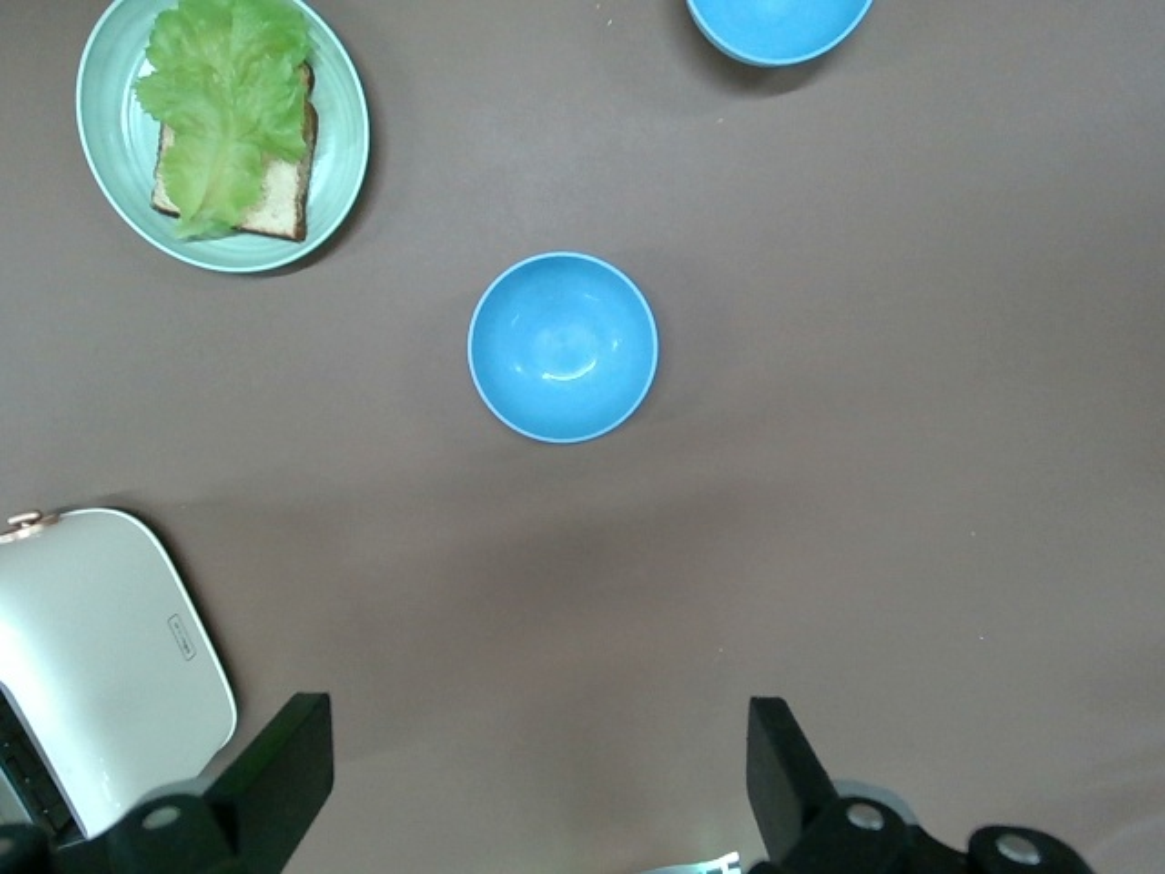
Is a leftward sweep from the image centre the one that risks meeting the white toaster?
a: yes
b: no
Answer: a: yes
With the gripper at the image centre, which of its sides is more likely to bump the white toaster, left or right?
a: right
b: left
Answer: b: left
